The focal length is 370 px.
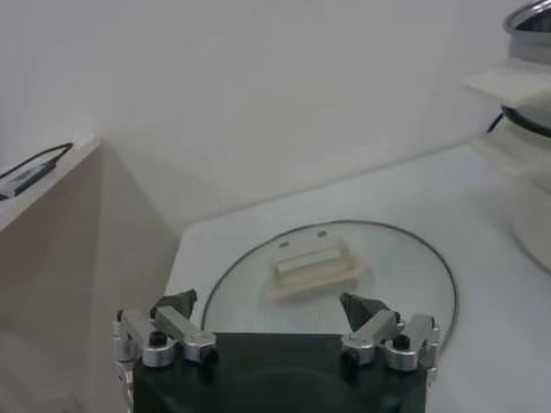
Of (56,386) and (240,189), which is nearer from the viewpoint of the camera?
(240,189)

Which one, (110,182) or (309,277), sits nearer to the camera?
(309,277)

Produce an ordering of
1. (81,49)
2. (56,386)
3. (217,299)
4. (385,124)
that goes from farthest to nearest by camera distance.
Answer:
(56,386) > (385,124) > (81,49) > (217,299)

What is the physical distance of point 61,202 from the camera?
24.43 inches

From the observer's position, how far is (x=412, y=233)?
0.464m

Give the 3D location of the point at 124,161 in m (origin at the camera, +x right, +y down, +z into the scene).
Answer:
(-0.252, -0.075, 0.599)

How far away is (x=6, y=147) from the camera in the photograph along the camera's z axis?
576 millimetres

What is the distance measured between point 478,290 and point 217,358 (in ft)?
1.014

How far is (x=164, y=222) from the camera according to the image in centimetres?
65.6

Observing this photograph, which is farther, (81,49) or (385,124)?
(385,124)

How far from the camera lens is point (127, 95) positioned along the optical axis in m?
0.554

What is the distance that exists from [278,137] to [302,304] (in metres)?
0.293

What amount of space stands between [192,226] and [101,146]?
0.201 m

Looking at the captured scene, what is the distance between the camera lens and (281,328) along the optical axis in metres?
0.388

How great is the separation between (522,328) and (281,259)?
22.1 cm

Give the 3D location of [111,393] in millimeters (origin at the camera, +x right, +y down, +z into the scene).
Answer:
(-381, 433, 828)

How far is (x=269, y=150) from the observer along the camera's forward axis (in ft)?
2.003

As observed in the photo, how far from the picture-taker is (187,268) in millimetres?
536

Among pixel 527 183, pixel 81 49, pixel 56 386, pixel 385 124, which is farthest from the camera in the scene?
pixel 56 386

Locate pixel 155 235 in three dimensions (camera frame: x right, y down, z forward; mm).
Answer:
(-221, 52, 665)

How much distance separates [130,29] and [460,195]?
51.0cm

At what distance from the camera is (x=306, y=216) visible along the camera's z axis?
56.8cm

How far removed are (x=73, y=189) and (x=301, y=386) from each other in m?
0.606
